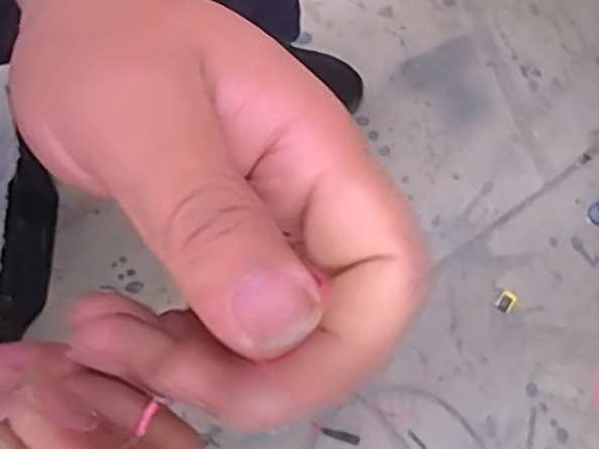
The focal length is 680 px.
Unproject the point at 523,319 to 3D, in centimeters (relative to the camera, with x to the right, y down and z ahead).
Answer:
(24.2, 10.3, 71.8)

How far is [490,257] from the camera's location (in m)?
0.73

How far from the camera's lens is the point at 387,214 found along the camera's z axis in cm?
13.3

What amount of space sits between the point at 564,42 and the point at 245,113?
76.5 centimetres

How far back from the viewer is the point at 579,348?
2.328 feet

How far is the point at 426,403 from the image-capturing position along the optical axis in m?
0.70

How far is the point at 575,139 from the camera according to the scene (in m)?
0.77

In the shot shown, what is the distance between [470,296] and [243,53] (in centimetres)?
63.0

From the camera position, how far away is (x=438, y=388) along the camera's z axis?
27.68 inches

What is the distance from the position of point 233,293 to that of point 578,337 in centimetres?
67.6

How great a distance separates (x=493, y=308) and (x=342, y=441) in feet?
0.70

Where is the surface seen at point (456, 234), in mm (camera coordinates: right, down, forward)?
(176, 11, 741)

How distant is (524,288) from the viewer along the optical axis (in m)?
0.72

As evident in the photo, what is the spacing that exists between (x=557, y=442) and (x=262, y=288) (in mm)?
664

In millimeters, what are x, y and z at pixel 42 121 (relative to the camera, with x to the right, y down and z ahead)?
(-51, -21, 140)

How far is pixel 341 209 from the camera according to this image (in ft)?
0.44

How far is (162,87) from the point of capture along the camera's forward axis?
134mm

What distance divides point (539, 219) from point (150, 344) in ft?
2.18
